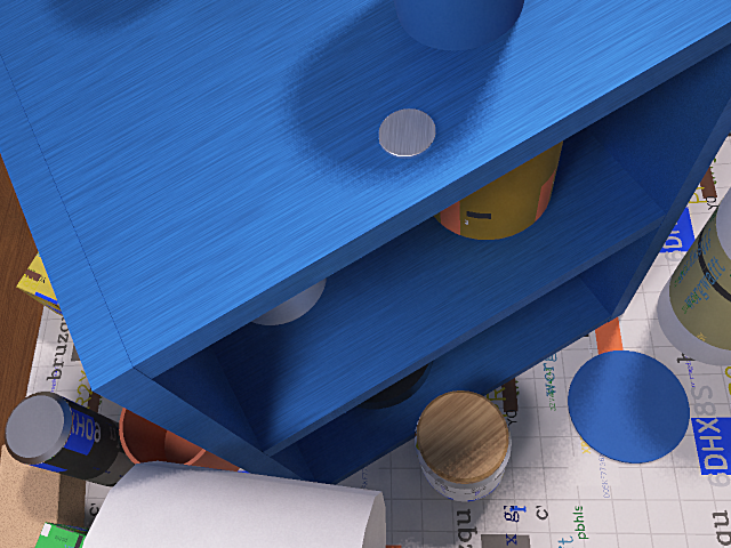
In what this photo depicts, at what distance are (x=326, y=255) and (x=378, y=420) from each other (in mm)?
355

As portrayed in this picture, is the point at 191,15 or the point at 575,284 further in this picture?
the point at 575,284

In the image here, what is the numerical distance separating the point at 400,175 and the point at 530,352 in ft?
1.197

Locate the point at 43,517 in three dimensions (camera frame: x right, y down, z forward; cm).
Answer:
(-26.1, 19.8, 55.2)

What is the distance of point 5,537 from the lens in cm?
55.0

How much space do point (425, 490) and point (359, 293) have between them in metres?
0.217

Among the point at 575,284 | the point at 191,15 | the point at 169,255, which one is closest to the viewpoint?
the point at 169,255

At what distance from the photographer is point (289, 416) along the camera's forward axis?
41.0 cm

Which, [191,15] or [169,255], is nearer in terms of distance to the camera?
[169,255]

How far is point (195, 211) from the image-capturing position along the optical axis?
26.5cm

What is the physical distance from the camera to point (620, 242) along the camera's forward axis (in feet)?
1.414

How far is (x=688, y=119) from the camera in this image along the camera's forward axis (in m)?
0.364

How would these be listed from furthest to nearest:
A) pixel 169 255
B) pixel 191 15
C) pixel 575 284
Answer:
pixel 575 284, pixel 191 15, pixel 169 255

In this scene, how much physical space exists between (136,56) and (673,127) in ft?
0.902

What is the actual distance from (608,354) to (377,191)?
399 millimetres

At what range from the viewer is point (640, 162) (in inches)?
16.78

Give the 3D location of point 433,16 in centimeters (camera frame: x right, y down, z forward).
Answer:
(2.5, -9.6, 26.3)

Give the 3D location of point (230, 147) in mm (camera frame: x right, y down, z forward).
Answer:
(-54, -50, 275)

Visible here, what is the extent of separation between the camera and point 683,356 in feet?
1.925

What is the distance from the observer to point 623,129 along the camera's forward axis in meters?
0.424

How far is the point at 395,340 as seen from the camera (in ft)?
1.378

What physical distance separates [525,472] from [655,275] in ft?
0.673
